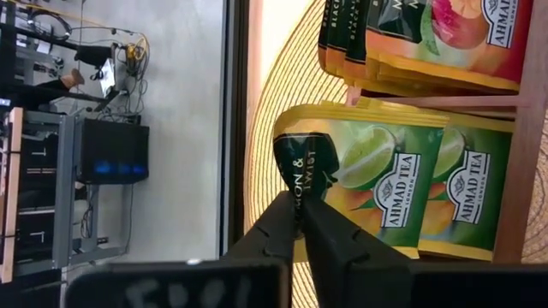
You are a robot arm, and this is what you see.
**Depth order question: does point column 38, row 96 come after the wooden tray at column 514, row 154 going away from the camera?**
Yes.

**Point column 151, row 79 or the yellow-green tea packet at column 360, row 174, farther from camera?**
Point column 151, row 79.

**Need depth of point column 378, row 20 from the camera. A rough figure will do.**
Roughly 11 cm.

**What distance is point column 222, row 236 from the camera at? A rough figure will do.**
Roughly 27 cm.

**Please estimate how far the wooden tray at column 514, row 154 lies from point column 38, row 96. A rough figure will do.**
Roughly 290 cm.

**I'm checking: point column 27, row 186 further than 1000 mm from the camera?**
Yes.

